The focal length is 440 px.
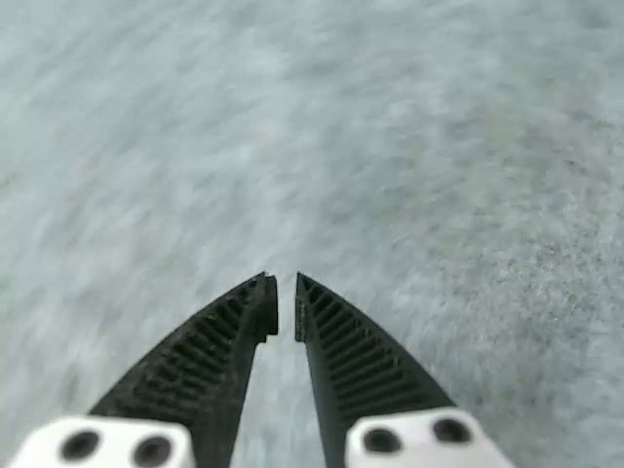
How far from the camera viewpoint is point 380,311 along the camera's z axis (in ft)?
0.577

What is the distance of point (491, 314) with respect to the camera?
0.181 meters

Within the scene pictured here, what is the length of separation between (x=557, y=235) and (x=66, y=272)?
0.625ft

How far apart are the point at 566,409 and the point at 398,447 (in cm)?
15.2

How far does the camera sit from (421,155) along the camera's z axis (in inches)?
6.69

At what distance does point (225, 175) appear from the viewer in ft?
0.537

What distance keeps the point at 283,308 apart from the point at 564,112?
13.3 centimetres

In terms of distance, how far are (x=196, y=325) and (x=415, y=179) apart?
10.3 cm

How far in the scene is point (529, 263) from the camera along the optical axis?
18.0 cm

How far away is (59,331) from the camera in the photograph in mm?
167

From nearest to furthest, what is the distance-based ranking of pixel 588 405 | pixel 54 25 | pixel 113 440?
pixel 113 440 < pixel 54 25 < pixel 588 405

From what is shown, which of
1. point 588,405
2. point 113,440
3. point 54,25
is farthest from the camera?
point 588,405

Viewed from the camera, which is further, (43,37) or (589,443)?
(589,443)

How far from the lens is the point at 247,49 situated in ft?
0.519

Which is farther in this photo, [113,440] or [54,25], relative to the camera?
[54,25]

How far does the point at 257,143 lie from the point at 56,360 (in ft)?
0.368

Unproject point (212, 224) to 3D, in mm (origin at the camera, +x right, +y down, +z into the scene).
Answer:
(-35, -1, 166)

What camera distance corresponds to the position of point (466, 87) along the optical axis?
168 millimetres

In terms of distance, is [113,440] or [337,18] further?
[337,18]

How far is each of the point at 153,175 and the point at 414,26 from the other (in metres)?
0.110

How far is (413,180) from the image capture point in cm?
17.1

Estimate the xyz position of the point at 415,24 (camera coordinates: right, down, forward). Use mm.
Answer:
(40, -74, 163)

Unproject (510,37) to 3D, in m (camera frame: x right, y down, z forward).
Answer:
(0.077, -0.072, 0.167)
